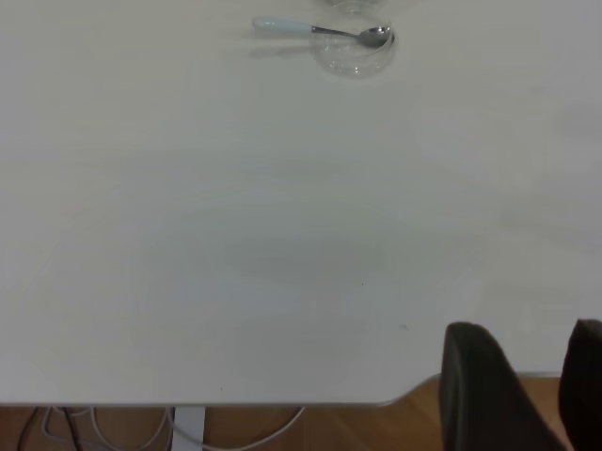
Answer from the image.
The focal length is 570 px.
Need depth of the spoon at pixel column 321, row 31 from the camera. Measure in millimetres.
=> 614
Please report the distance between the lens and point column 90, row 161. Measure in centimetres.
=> 54.3
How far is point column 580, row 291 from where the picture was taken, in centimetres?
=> 50.5
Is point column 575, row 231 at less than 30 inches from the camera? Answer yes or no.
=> Yes
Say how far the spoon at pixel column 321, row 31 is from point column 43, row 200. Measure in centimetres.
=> 32.6
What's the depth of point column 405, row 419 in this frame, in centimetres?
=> 136.4
